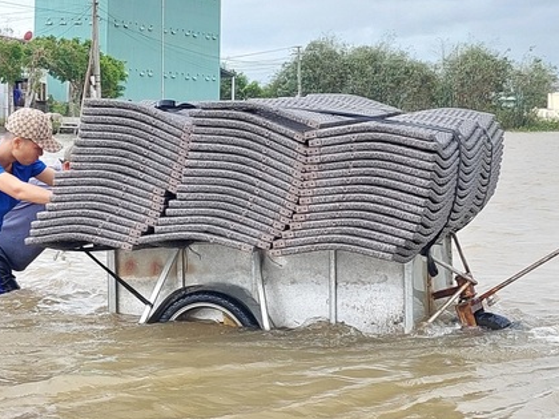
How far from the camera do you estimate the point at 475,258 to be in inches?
458

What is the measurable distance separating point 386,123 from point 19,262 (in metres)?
3.23

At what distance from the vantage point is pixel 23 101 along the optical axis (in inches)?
2326

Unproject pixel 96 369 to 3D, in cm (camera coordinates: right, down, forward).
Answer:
(-98, 86, 592)

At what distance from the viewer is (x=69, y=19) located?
7461 centimetres

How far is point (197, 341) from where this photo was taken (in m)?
6.48

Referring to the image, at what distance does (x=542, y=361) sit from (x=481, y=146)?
1661mm

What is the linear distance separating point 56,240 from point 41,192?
372mm

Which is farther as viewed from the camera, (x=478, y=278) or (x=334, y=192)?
(x=478, y=278)

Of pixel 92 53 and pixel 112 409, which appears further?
pixel 92 53

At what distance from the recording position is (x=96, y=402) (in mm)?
5262

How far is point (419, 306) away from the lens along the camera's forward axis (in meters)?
6.75

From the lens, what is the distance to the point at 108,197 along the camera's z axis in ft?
20.9

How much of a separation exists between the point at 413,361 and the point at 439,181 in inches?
39.6

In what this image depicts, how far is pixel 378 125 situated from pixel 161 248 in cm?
165

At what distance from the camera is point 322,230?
236 inches

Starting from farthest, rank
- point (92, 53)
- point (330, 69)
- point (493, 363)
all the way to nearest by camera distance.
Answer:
point (330, 69) → point (92, 53) → point (493, 363)

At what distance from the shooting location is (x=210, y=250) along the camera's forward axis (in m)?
6.65

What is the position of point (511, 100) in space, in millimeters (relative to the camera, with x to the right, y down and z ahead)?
(14232, -6696, 66677)

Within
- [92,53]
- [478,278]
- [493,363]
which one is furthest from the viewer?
[92,53]

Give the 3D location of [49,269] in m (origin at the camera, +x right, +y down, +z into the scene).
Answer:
(-2.12, 0.55, 10.19)

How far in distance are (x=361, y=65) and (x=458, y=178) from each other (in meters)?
59.6

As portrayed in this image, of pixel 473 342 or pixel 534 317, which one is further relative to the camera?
pixel 534 317
